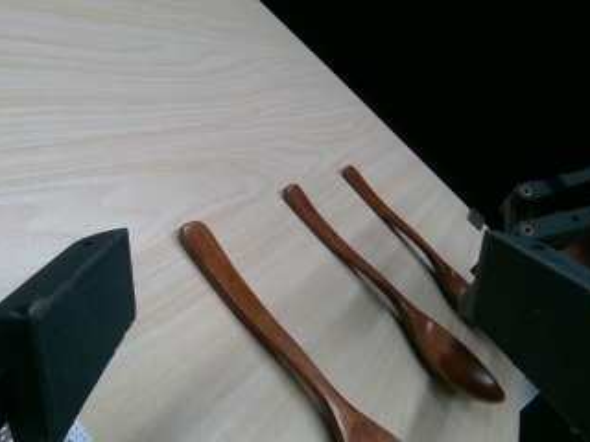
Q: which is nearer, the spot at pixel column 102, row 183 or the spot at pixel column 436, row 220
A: the spot at pixel column 102, row 183
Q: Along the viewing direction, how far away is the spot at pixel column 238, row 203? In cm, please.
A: 24.1cm
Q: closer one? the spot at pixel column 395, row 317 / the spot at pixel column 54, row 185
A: the spot at pixel column 54, row 185
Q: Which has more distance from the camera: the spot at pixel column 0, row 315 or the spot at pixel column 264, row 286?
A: the spot at pixel column 264, row 286
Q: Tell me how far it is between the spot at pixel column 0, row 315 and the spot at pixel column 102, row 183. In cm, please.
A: 14.4cm
